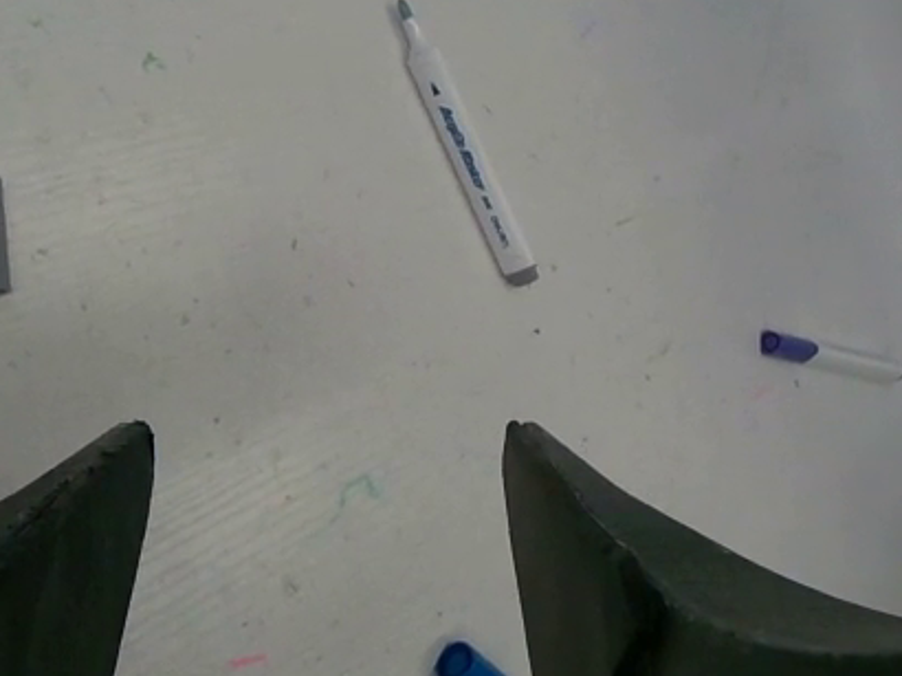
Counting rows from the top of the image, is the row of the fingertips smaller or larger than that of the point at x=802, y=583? Smaller.
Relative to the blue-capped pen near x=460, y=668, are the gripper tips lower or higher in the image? Higher.
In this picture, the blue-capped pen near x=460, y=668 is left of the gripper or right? Right.
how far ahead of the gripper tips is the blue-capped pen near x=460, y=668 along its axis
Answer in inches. ~0.6 in.
